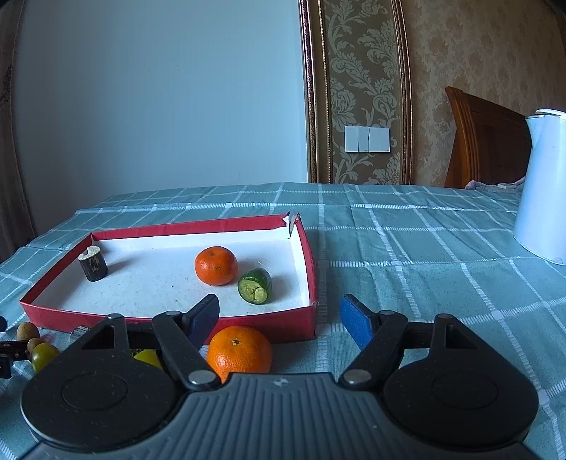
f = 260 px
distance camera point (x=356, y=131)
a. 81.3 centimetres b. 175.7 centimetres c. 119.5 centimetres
a
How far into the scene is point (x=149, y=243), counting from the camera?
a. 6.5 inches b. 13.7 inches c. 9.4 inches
b
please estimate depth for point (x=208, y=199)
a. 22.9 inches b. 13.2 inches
a
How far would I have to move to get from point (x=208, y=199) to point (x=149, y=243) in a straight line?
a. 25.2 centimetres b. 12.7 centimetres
a
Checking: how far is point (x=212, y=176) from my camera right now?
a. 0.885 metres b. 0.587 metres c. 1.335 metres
a
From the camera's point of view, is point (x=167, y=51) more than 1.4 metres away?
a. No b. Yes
a
